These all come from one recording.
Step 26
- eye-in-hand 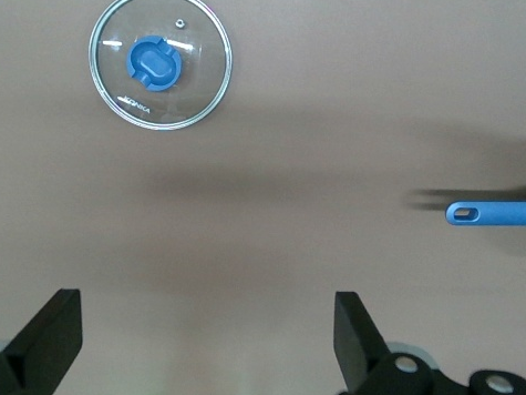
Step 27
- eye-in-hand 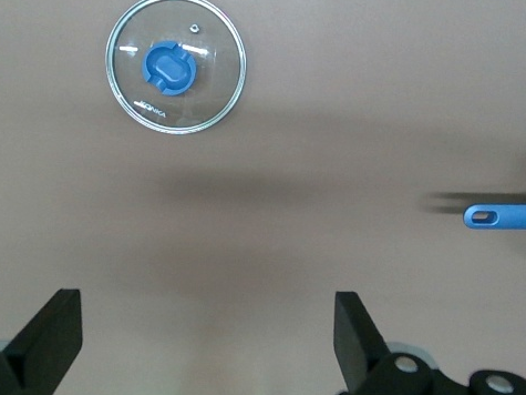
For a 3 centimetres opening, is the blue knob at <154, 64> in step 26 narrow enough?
No

